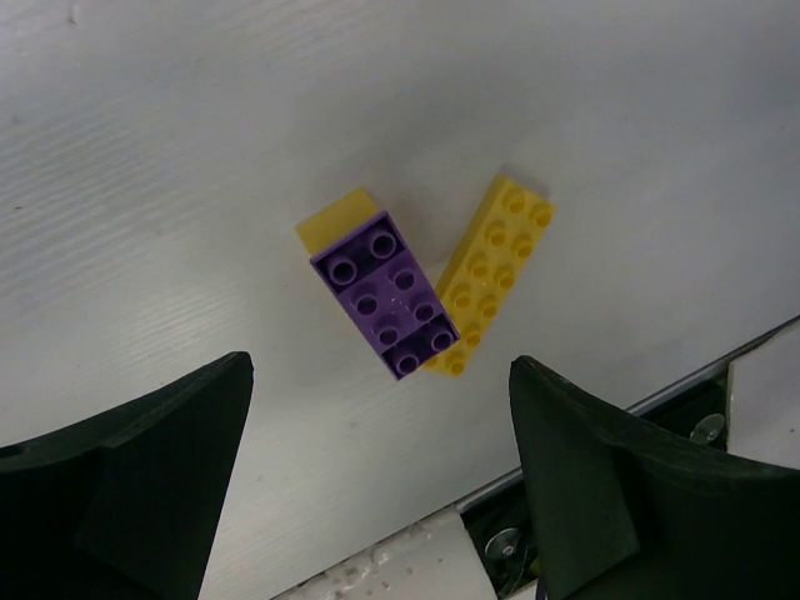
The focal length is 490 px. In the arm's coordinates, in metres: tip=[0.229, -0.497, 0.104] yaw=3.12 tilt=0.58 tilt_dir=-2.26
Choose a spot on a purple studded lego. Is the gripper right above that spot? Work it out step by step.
Purple studded lego: at (370, 271)
Going straight down, the gripper lands at: (346, 319)
Gap right in the image: about 0.009 m
Gap up in the image: about 0.017 m
Image right, in the arm's axes = (cos(yaw), sin(yaw)) = (cos(3.12), sin(3.12)) = (-1.000, 0.022)
Image up, in the arm's axes = (-sin(yaw), cos(yaw)) = (-0.022, -1.000)
Move = gap right * image right + gap up * image up = 0.009 * (-1.000, 0.022) + 0.017 * (-0.022, -1.000) = (-0.009, -0.017) m
New position = tip + move = (0.229, -0.497) + (-0.009, -0.017) = (0.220, -0.514) m
Length of the move = sqrt((-0.009)^2 + (-0.017)^2) = 0.019 m
Lined up (within 0.02 m)? 0.019 < 0.02, so yes
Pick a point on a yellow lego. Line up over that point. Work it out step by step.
Yellow lego: at (513, 218)
Going straight down, the gripper lands at: (346, 319)
Gap right in the image: about 0.084 m
Gap up in the image: about 0.023 m
Image right, in the arm's axes = (cos(yaw), sin(yaw)) = (cos(3.12), sin(3.12)) = (-1.000, 0.022)
Image up, in the arm's axes = (-sin(yaw), cos(yaw)) = (-0.022, -1.000)
Move = gap right * image right + gap up * image up = 0.084 * (-1.000, 0.022) + 0.023 * (-0.022, -1.000) = (-0.085, -0.021) m
New position = tip + move = (0.229, -0.497) + (-0.085, -0.021) = (0.144, -0.518) m
Length of the move = sqrt((-0.085)^2 + (-0.021)^2) = 0.088 m
Lined up before moving (within 0.02 m)? 0.088 >= 0.02, so no
